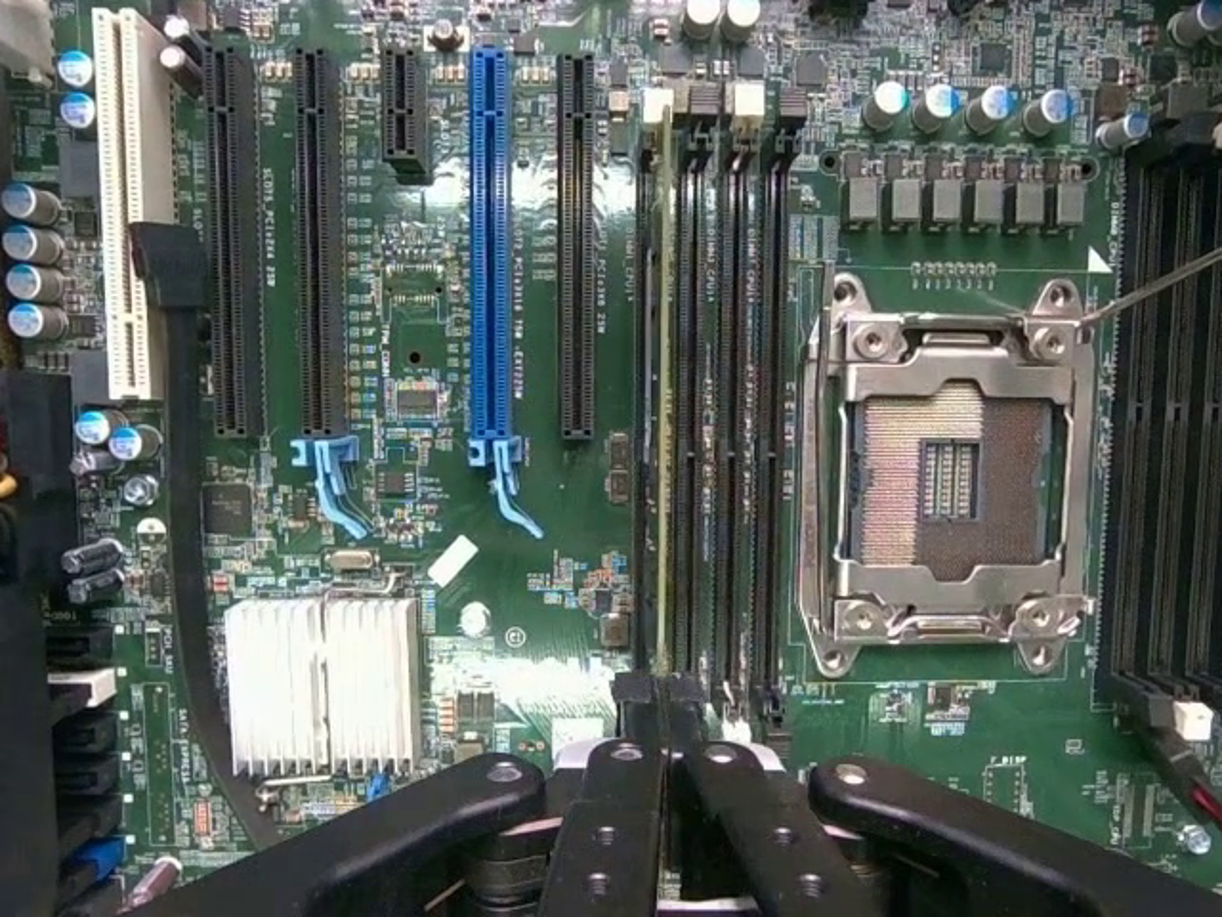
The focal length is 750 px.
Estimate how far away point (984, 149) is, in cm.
18.8
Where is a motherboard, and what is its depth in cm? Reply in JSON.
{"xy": [631, 335], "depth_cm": 18.8}
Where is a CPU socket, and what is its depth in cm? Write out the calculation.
Position in the image: (944, 421)
Opposite edges: (942, 641), (950, 315)
Span in the image = sqrt((950 - 942)**2 + (641 - 315)**2) = 326 px
True span ~ 8.3 cm
Depth = focal length * true span / span in the image = 750 * 8.3 / 326 = 19.1 cm
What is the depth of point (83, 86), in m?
0.171
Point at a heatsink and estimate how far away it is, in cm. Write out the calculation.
Position in the image: (325, 698)
Opposite edges: (229, 687), (414, 682)
Span in the image = sqrt((414 - 229)**2 + (687 - 682)**2) = 185 px
True span ~ 4.4 cm
Depth = focal length * true span / span in the image = 750 * 4.4 / 185 = 17.8 cm
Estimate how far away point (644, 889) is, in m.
0.074
